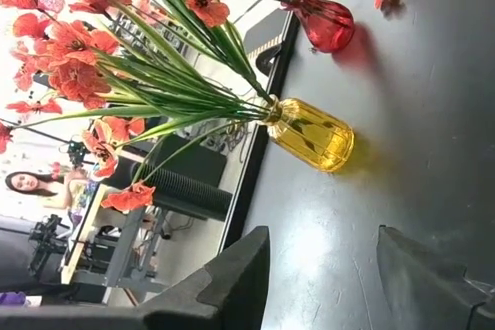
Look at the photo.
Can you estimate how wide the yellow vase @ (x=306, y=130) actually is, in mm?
58 millimetres
